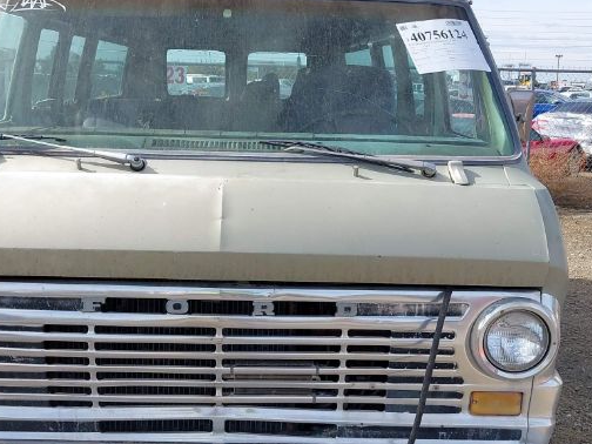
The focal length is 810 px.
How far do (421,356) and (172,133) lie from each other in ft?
4.42

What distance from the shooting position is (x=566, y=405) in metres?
5.02

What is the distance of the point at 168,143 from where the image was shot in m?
3.21

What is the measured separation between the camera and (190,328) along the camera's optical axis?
8.72 feet

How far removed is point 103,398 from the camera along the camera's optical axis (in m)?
2.69

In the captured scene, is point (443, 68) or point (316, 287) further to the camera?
point (443, 68)

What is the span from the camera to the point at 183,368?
2.68 meters

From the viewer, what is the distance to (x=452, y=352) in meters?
2.73

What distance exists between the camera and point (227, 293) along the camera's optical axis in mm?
2619

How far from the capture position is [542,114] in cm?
1805

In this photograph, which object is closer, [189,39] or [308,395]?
[308,395]

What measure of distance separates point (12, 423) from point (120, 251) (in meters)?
0.72

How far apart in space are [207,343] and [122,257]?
1.30 feet

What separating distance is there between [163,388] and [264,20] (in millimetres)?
1649

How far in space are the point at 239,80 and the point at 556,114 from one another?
15.1m

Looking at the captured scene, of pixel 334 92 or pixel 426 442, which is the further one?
pixel 334 92

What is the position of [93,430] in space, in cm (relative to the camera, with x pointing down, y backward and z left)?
(71, -273, 69)

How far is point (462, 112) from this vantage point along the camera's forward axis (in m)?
3.54

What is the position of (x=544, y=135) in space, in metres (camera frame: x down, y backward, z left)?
(-1.72, -16.43, -4.93)

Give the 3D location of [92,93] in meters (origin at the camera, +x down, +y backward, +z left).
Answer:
(-0.55, -3.44, 0.87)

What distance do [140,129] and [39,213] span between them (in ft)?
2.42
